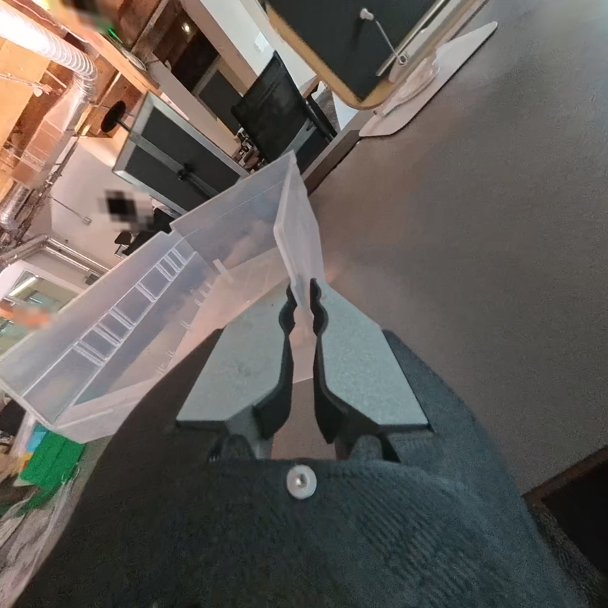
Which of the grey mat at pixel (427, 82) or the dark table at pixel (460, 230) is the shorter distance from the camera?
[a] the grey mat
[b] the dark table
[b]
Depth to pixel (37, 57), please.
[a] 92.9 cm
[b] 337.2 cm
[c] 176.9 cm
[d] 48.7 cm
[b]
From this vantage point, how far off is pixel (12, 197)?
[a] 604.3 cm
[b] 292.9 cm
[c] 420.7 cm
[c]
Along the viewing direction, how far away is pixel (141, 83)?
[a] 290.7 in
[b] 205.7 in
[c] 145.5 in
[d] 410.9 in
[c]
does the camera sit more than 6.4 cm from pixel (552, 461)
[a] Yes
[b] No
[a]
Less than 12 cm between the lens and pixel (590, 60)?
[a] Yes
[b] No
[b]
